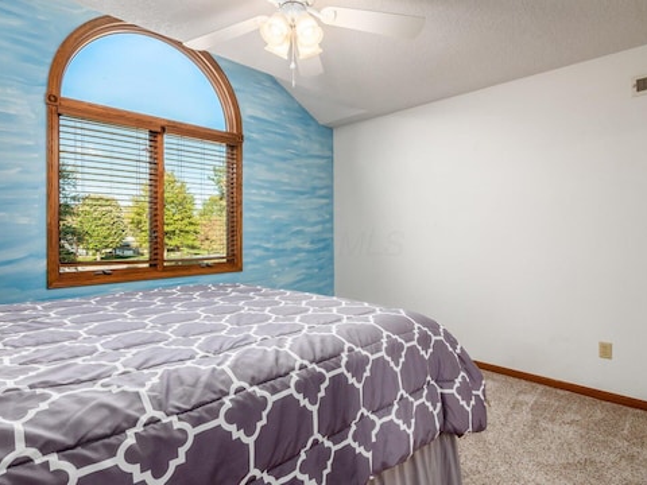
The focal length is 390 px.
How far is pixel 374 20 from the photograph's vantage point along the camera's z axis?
1827 millimetres

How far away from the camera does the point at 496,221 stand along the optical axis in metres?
3.06

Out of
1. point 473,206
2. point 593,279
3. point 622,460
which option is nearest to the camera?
point 622,460

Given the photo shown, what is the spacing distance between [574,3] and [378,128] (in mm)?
1912

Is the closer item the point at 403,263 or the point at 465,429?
the point at 465,429

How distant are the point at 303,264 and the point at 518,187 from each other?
2.04m

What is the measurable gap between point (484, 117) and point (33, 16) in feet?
10.4

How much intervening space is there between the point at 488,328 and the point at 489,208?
960 millimetres

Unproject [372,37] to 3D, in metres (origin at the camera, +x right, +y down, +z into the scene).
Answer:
(0.33, -1.40, 2.65)

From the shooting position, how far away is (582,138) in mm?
2645

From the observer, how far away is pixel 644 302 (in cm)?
242

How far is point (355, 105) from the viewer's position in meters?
3.62

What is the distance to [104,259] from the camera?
2.70m

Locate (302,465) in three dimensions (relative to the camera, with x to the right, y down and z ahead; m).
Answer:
(-0.06, 0.61, 1.06)

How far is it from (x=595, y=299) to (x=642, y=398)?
63 centimetres

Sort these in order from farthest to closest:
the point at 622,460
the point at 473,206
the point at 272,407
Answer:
the point at 473,206, the point at 622,460, the point at 272,407

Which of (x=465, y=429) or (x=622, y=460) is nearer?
(x=465, y=429)

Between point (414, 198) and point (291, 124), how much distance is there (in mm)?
1398

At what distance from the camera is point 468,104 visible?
10.5 ft

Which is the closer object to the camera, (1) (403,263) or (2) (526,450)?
(2) (526,450)

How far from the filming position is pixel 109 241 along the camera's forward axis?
2.73 metres

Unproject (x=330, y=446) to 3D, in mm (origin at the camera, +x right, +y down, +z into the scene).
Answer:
(21, 599, 1136)

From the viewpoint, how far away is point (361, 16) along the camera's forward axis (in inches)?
71.6
